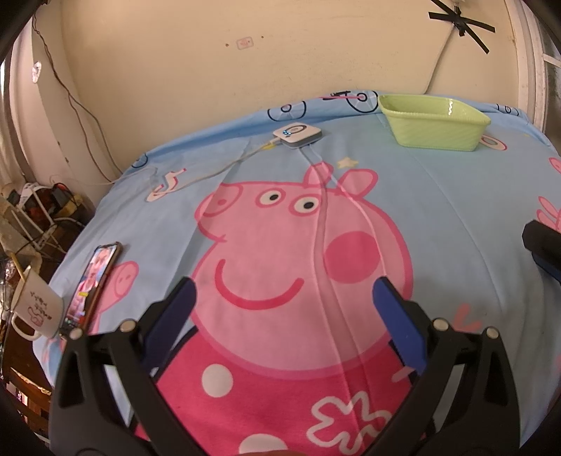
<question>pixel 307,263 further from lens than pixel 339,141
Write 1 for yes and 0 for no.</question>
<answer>0</answer>
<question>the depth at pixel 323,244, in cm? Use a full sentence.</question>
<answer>Pixel 323,244 lies at roughly 16.7 centimetres from the camera.</answer>
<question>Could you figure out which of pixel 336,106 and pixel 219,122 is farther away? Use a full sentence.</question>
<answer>Comparing pixel 219,122 and pixel 336,106, the more distant object is pixel 219,122.</answer>
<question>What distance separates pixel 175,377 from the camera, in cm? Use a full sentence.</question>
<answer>In camera coordinates, pixel 175,377 has a depth of 10.9 centimetres.</answer>
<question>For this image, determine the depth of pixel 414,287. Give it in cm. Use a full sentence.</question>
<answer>Looking through the camera, pixel 414,287 is about 11.8 centimetres away.</answer>
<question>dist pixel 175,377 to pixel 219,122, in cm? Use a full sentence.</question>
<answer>The real-world distance between pixel 175,377 and pixel 219,122 is approximately 49.4 centimetres.</answer>
